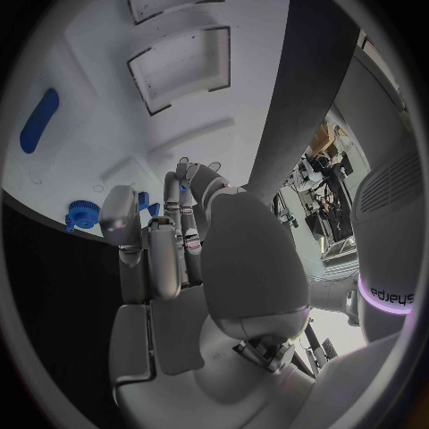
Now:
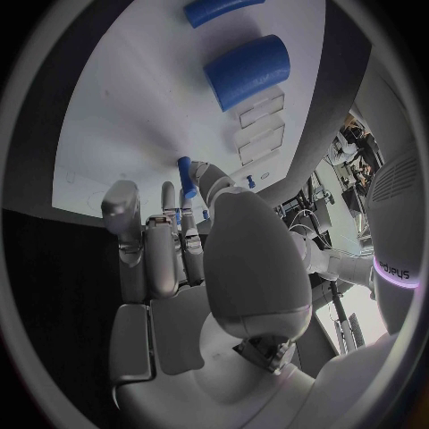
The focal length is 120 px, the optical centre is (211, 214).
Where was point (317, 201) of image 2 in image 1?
[282, 224]
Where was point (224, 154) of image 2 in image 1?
[126, 98]
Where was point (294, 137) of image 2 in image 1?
[259, 104]
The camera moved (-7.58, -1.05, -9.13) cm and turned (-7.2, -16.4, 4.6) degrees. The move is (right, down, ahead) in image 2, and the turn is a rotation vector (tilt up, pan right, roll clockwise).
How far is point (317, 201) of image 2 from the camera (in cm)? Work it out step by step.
Match in image 1: (282, 224)
Lens distortion: too large to triangulate
Depth ≈ 127.6 cm
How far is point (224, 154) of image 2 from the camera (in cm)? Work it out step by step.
Match in image 1: (126, 98)
Lens distortion: too large to triangulate
Depth ≈ 16.7 cm
